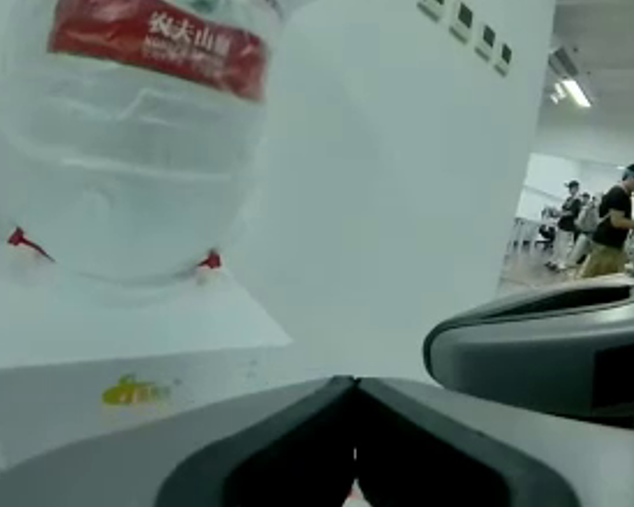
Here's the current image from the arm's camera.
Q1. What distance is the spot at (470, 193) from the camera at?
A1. About 100.2 centimetres.

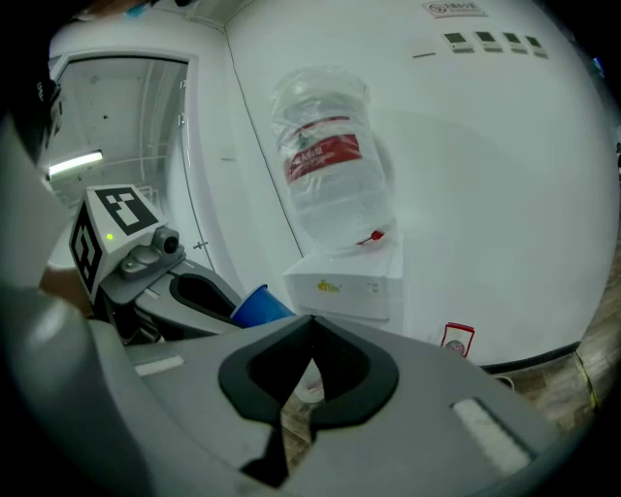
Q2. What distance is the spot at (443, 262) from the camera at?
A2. About 38.7 centimetres.

